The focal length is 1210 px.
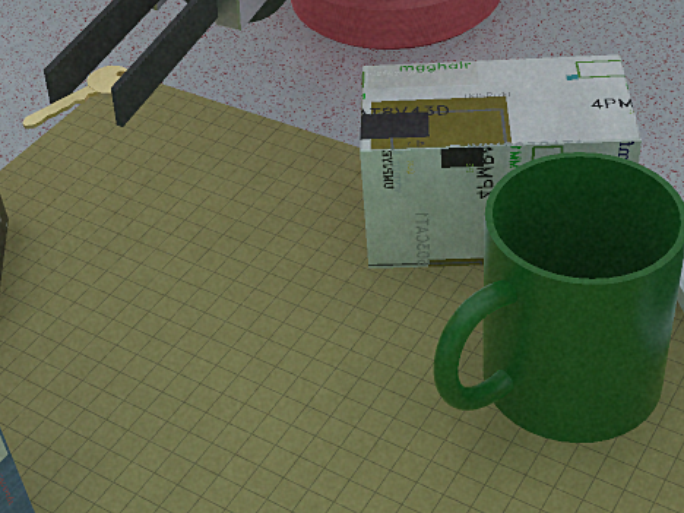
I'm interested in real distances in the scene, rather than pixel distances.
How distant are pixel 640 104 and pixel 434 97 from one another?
0.17m

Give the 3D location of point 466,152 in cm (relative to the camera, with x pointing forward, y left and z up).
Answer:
(54.9, -5.7, 4.7)

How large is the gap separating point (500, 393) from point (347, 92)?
26.7 centimetres

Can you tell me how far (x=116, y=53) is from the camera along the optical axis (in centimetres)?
76.6

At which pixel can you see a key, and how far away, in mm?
[95,88], 495 mm

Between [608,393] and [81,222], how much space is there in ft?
0.98

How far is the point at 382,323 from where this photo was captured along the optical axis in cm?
57.4

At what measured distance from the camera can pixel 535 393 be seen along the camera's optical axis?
50.3cm

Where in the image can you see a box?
[472,142]

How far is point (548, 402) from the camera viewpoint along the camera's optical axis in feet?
1.65

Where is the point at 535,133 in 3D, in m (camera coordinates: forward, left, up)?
(0.549, -0.088, 0.056)

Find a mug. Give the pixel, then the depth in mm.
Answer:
[566,326], 469 mm

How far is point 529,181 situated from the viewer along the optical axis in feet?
1.67

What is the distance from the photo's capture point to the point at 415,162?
0.55 metres

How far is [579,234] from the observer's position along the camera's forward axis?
53.6cm

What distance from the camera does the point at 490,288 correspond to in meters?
0.47
